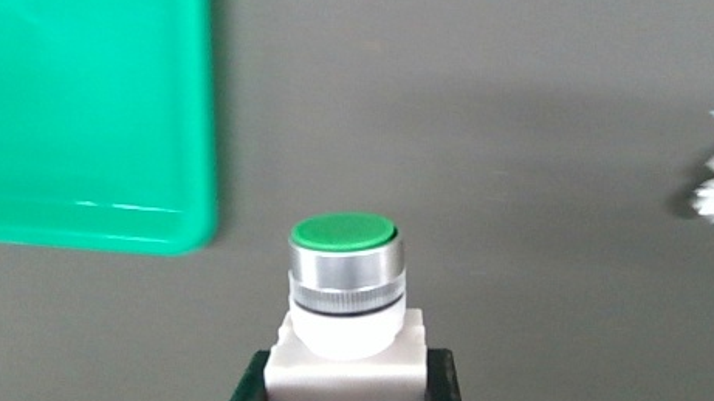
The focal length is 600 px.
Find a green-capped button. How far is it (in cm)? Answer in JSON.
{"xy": [333, 231], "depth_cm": 14.1}
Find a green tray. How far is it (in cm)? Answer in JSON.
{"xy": [51, 53], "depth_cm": 42.6}
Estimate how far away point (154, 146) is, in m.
0.450
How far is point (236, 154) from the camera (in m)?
0.451
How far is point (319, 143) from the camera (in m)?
0.446
